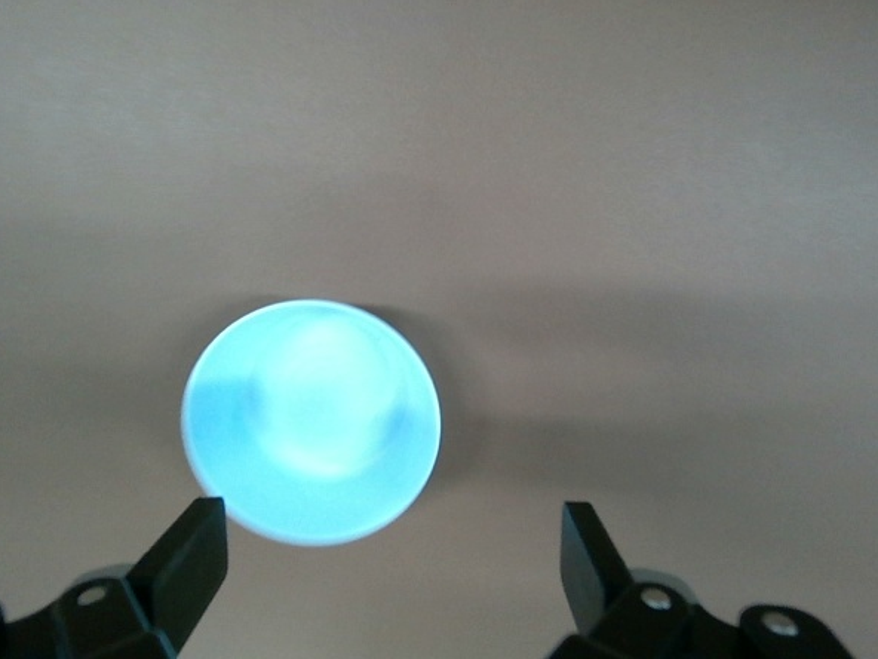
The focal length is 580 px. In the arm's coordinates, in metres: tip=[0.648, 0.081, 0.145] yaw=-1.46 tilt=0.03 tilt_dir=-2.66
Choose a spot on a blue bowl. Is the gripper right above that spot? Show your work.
Blue bowl: pixel (312, 419)
Where the gripper would land: (410, 384)
Error right in the image: about -0.053 m
Error up in the image: about -0.021 m
Image right, in the arm's axes = (cos(yaw), sin(yaw)) = (cos(-1.46), sin(-1.46)) = (0.111, -0.994)
Image up, in the arm's axes = (-sin(yaw), cos(yaw)) = (0.994, 0.111)
Move = error right * image right + error up * image up = -0.053 * (0.111, -0.994) + (-0.021) * (0.994, 0.111) = (-0.027, 0.050) m
Target = tip + move = (0.648, 0.081) + (-0.027, 0.050) = (0.621, 0.131) m
Distance to move = sqrt((-0.027)^2 + 0.050^2) = 0.057 m
Lined up (within 0.02 m)? 0.057 >= 0.02, so no
